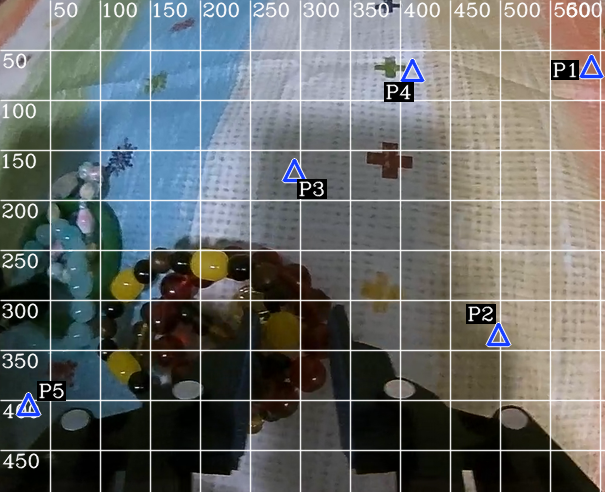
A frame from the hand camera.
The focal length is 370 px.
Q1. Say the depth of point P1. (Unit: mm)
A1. Roughly 166 mm

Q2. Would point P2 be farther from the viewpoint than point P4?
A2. No

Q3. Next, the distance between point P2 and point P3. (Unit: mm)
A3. Roughly 110 mm

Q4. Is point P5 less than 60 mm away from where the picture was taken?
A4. No

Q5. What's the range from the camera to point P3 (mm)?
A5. Roughly 162 mm

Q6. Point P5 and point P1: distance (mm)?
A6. Roughly 381 mm

